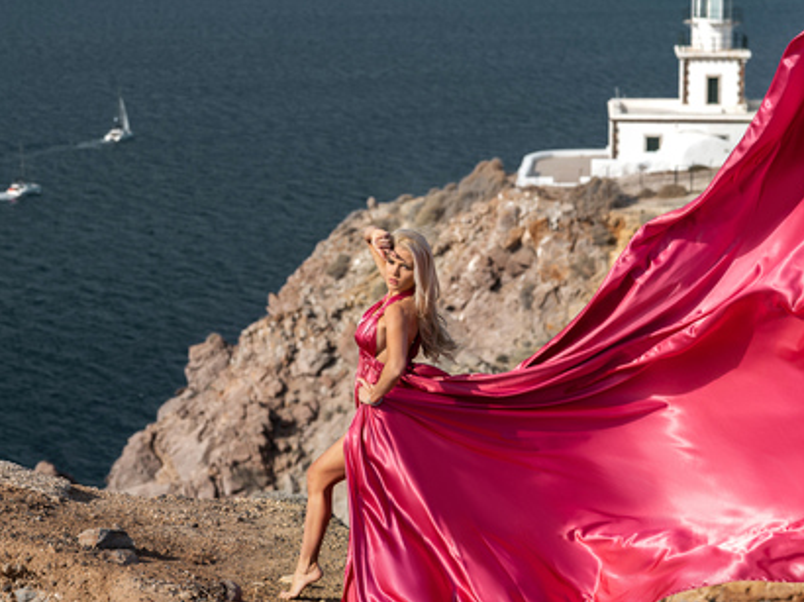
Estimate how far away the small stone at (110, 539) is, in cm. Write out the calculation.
Endpoints: (77, 538), (132, 540)
Actual size ≈ 38.4 cm
Apparent size = √((132 − 77)² + (540 − 538)²) = 55 px
Focal length ≈ 1450 px
Distance = focal length × actual size / apparent size = 1450 × 38.4 / 55 = 1012.4 cm
